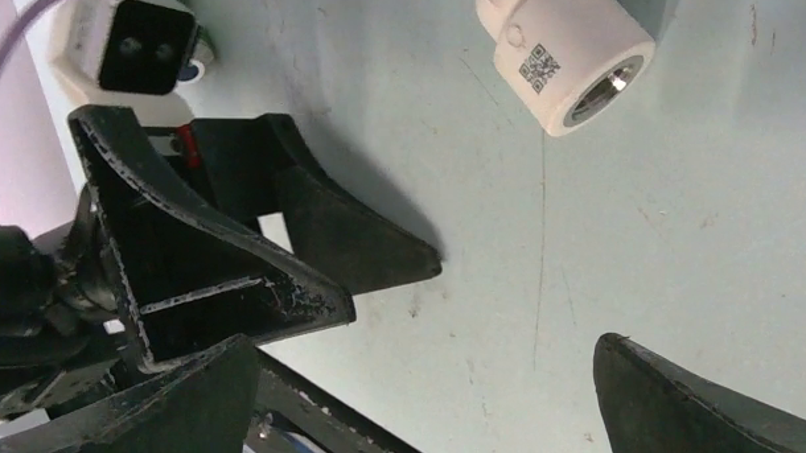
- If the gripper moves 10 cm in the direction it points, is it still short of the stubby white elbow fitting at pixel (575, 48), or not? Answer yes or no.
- No
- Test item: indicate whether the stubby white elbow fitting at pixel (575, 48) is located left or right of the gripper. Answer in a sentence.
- Aligning the TCP with the stubby white elbow fitting at pixel (575, 48) requires a shift to the right.
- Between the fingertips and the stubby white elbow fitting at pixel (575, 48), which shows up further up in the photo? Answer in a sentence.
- In the photo, the stubby white elbow fitting at pixel (575, 48) appears further up.
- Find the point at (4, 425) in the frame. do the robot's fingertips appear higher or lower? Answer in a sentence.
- In the frame, the robot's fingertips appear higher than the point at (4, 425).
